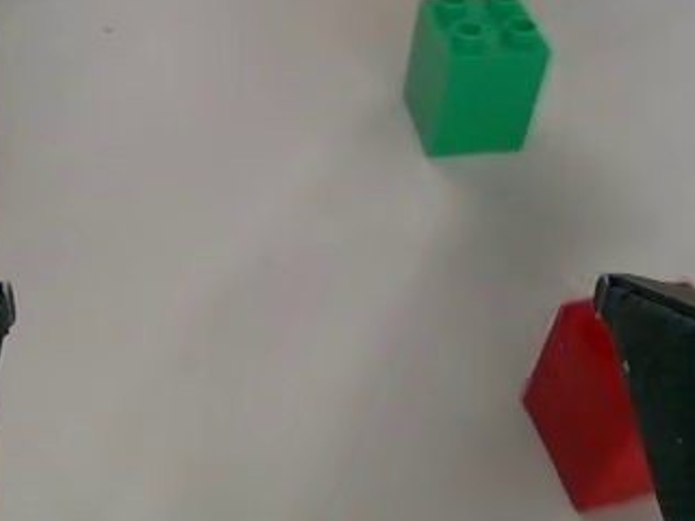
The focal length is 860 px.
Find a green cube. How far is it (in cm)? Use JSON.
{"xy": [478, 64], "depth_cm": 23.8}
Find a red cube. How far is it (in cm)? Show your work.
Location: (613, 476)
Endpoints: (554, 325), (607, 504)
Span in the image = sqrt((607 - 554)^2 + (504 - 325)^2) = 187 px
Actual span ≈ 3.9 cm
Depth = focal length * actual span / span in the image = 860 * 3.9 / 187 = 17.9 cm
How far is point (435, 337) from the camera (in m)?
0.215
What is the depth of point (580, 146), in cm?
26.5
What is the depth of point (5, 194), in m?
0.248
